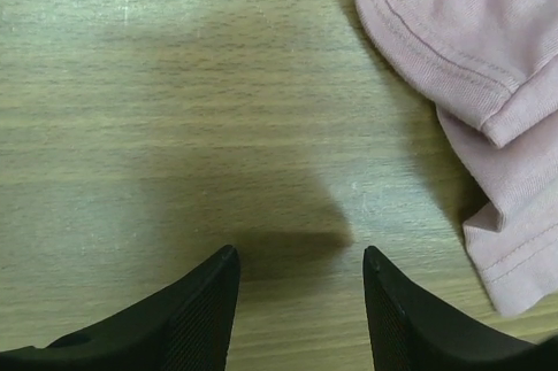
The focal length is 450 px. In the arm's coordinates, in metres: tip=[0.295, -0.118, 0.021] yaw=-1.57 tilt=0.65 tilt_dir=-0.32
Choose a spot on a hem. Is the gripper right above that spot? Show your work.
Hem: at (465, 85)
Where the gripper would land: (293, 247)
Gap right in the image ≈ 0.048 m
Gap up in the image ≈ 0.055 m
Image right, in the arm's axes = (cos(yaw), sin(yaw)) = (cos(-1.57), sin(-1.57)) = (0.001, -1.000)
Image up, in the arm's axes = (-sin(yaw), cos(yaw)) = (1.000, 0.001)
Move = gap right × image right + gap up × image up = 0.048 × (0.001, -1.000) + 0.055 × (1.000, 0.001) = (0.055, -0.048) m
New position = tip + move = (0.295, -0.118) + (0.055, -0.048) = (0.350, -0.166) m
Length of the move = √(0.055² + (-0.048)²) = 0.073 m
Lined up (within 0.02 m)? 0.073 ≥ 0.02, so no
